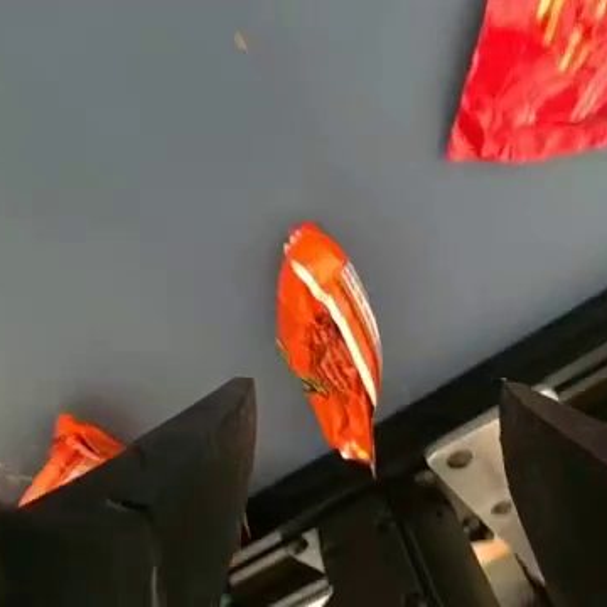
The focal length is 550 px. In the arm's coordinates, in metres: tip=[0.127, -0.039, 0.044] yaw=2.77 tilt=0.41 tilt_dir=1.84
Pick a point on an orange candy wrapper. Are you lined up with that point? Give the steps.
Orange candy wrapper: pixel (326, 326)
Going straight down, the gripper lands at: (333, 281)
Gap right in the picture ≈ -0.002 m
Gap up in the picture ≈ -0.011 m
Picture right, in the arm's axes = (cos(yaw), sin(yaw)) = (cos(2.77), sin(2.77)) = (-0.932, 0.363)
Picture up, in the arm's axes = (-sin(yaw), cos(yaw)) = (-0.363, -0.932)
Move = gap right · picture right + gap up · picture up = -0.002 · (-0.932, 0.363) + (-0.011) · (-0.363, -0.932) = (0.006, 0.010) m
Target = tip + move = (0.127, -0.039) + (0.006, 0.010) = (0.133, -0.029) m
Length of the move = √(0.006² + 0.010²) = 0.012 m
Lined up (within 0.02 m)? 0.012 < 0.02, so yes
